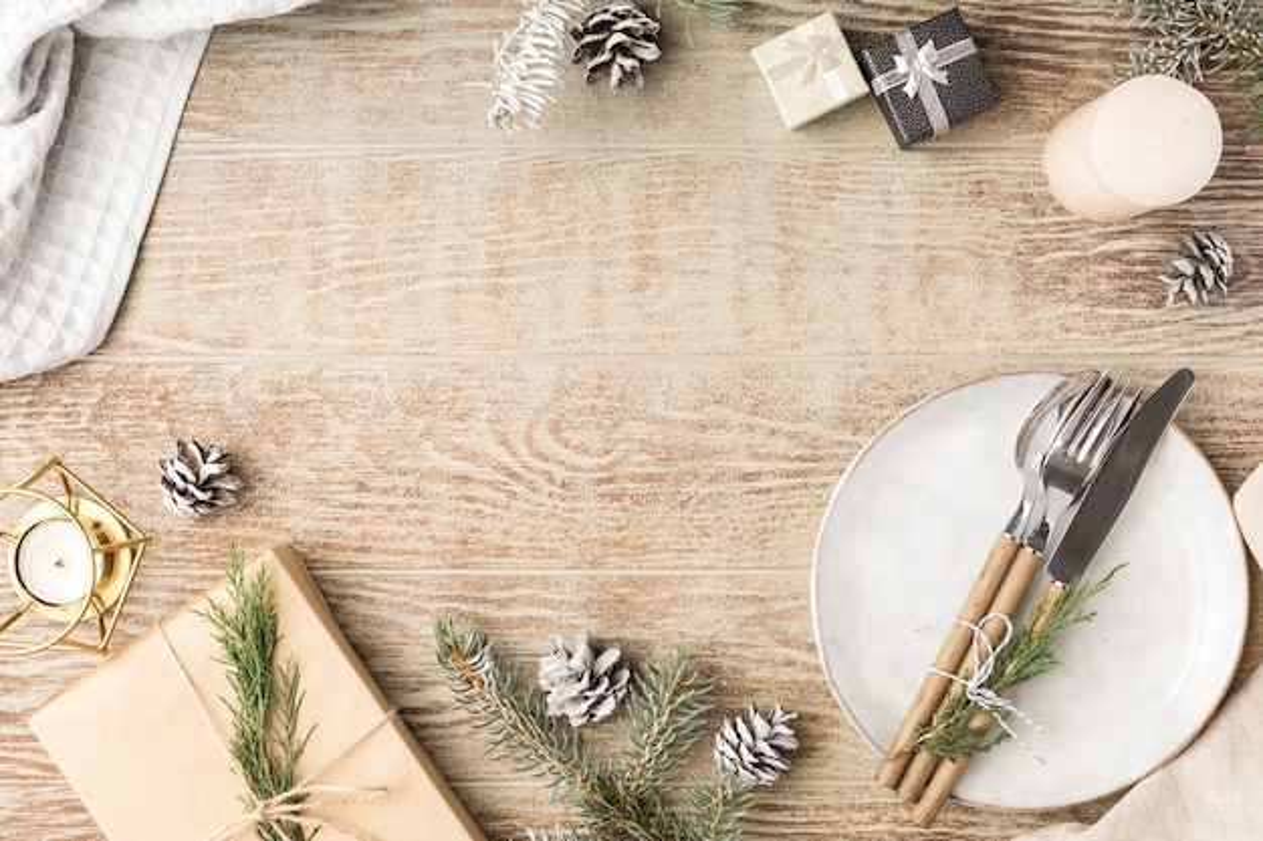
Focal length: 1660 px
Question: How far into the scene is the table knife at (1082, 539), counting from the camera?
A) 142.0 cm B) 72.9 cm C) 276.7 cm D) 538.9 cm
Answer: B) 72.9 cm

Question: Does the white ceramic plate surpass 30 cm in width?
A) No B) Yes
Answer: A) No

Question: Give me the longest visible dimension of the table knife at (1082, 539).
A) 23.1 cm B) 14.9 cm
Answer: A) 23.1 cm

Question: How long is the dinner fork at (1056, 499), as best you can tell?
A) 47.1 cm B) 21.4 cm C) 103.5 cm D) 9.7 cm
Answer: B) 21.4 cm

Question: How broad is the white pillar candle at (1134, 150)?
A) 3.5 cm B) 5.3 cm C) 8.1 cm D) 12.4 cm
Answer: B) 5.3 cm

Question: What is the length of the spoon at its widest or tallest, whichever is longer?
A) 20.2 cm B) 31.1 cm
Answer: A) 20.2 cm

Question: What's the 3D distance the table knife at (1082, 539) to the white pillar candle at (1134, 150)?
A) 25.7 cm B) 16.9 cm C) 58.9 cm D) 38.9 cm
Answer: B) 16.9 cm

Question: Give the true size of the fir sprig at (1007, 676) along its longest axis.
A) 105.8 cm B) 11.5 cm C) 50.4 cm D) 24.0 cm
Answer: B) 11.5 cm

